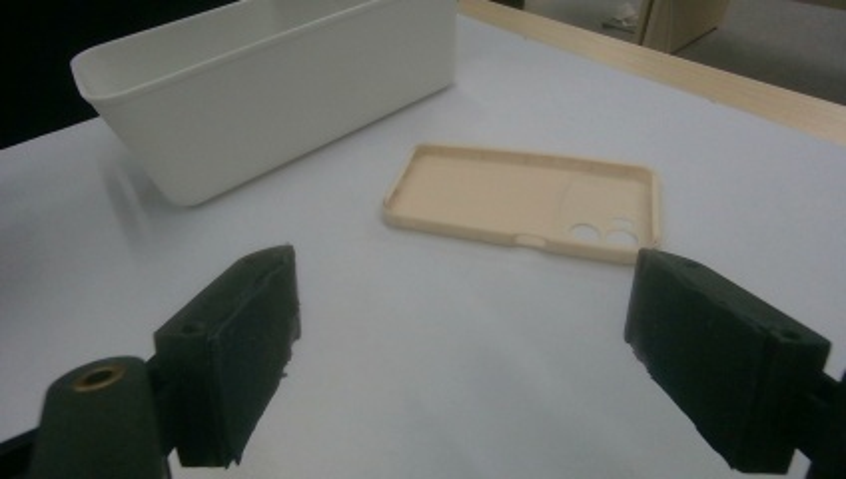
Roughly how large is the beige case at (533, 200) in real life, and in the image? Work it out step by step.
Actual size ≈ 17.0 cm
Opposite edges: (395, 181), (659, 219)
Size in pixels = sqrt((659 - 395)^2 + (219 - 181)^2) = 267 px
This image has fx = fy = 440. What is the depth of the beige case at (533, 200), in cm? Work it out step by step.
Distance from the camera = focal length * actual size / size in pixels = 440 * 17.0 / 267 = 28.0 cm
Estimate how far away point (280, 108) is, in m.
0.308
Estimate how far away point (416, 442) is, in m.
0.190
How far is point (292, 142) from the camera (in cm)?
33.0
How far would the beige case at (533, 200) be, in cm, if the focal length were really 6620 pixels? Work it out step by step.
Distance from the camera = focal length * actual size / size in pixels = 6620 * 17.0 / 267 = 421.5 cm
